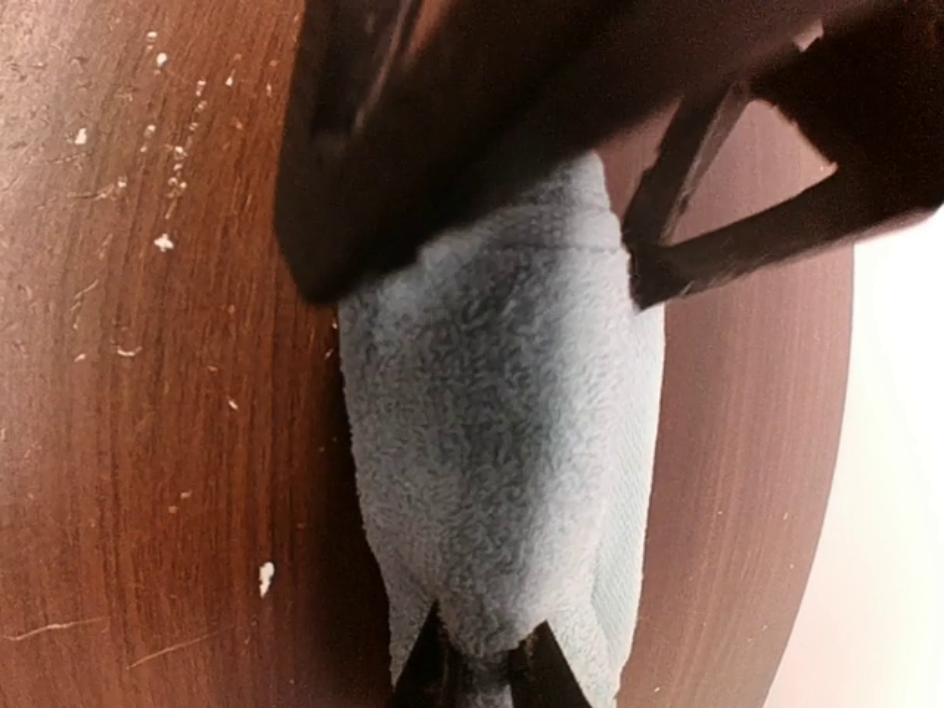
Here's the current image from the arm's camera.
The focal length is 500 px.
### In your own frame, how far and which ways do you need to move to touch the whole towel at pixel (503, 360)?
[a] right: 0.2 centimeters; up: 5.8 centimeters; forward: 0.1 centimeters
[b] right: 0.2 centimeters; down: 5.8 centimeters; forward: 0.1 centimeters
[a] right: 0.2 centimeters; up: 5.8 centimeters; forward: 0.1 centimeters

